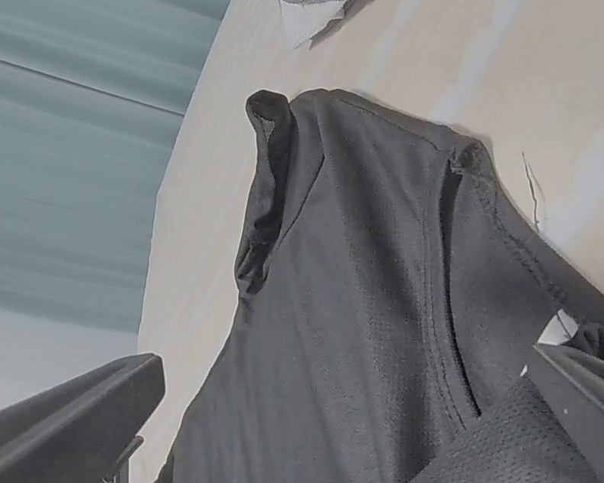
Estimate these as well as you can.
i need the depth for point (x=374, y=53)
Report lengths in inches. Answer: Approx. 9.0 inches.
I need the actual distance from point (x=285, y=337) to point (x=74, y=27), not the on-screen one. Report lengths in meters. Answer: Approx. 1.543 meters.
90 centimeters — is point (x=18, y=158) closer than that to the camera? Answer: Nope.
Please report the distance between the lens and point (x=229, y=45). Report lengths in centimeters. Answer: Approx. 78.7 centimeters.
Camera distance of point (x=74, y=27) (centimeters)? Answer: Approx. 124.1 centimeters.
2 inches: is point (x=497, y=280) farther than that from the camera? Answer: Yep.
